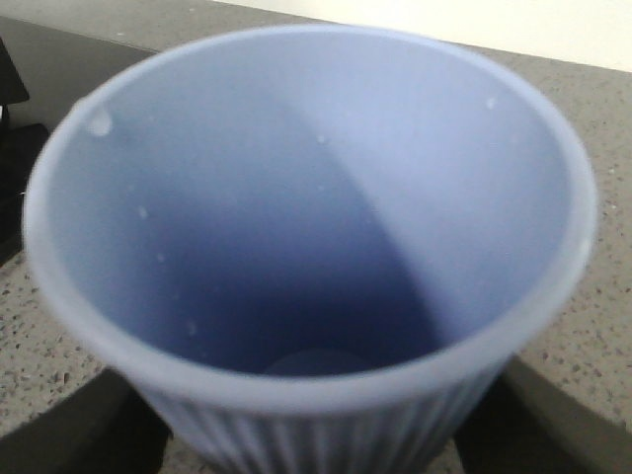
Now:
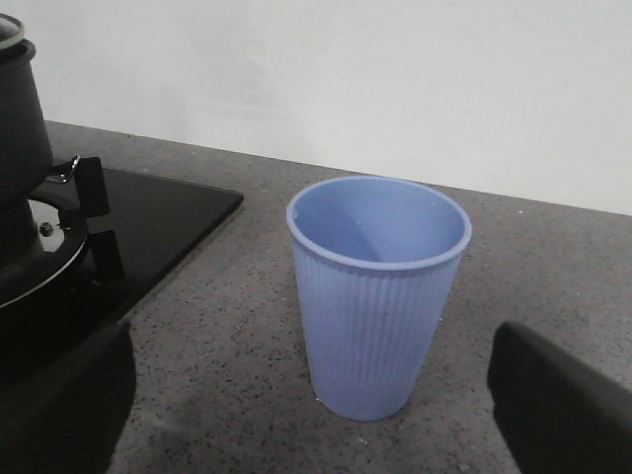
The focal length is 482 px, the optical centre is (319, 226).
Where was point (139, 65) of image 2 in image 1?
out of view
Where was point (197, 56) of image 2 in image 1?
out of view
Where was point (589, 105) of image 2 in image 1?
out of view
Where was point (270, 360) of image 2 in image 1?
hidden
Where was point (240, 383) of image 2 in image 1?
hidden
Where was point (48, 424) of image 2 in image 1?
on the gripper
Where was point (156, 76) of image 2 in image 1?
out of view
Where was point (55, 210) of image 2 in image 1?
out of view
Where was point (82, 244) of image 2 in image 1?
out of view
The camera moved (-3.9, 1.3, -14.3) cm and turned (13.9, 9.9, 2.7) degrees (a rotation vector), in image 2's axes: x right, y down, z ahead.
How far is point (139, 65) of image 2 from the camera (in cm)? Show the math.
In image 1: out of view, so can't triangulate
Depth ≈ 53.4 cm
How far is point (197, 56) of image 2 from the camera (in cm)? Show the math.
In image 1: out of view, so can't triangulate
Depth ≈ 50.7 cm
